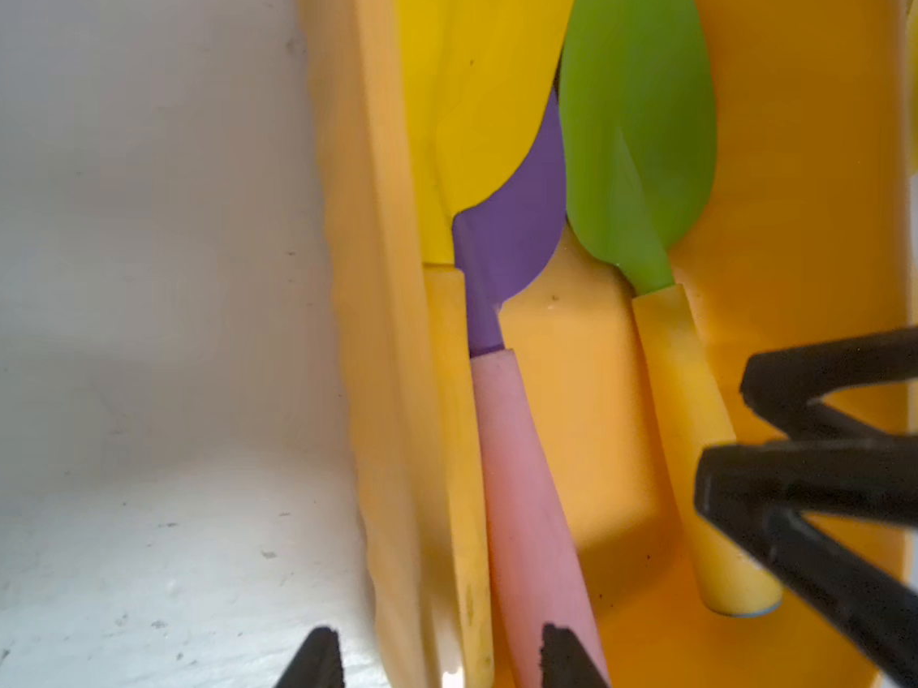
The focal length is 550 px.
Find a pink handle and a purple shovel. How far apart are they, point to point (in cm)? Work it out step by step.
Pink handle: at (541, 591), depth ~ 14.0 cm
Purple shovel: at (509, 230), depth ~ 15.6 cm
Offset across the image ~ 9.0 cm
Depth offset = 15.6 - 14.0 = 1.6 cm
Total distance = sqrt(offset across the image**2 + depth offset**2) = sqrt(9.0**2 + 1.6**2) = 9.1 cm
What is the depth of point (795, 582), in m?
0.111
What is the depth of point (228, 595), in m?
0.131
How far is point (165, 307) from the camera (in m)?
0.121
